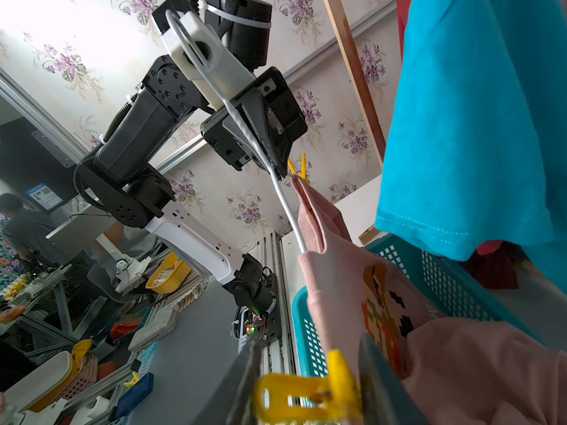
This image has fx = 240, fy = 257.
> Quick one: depth of pixel x=175, y=71?
[1] 30.3 cm [2] 137.3 cm [3] 50.1 cm [4] 83.0 cm
[1]
> Is the distance from the camera to pixel x=436, y=75 smaller than the distance from the camera to pixel x=257, y=199?
[1] No [2] Yes
[2]
> How much distance separates the camera from pixel x=154, y=321?
[1] 184.3 cm [2] 17.9 cm [3] 84.8 cm [4] 39.0 cm
[3]
> How far back from pixel x=466, y=178 is pixel x=60, y=105 along the optical axis?
[1] 12.1 cm [2] 26.0 cm [3] 55.8 cm
[3]
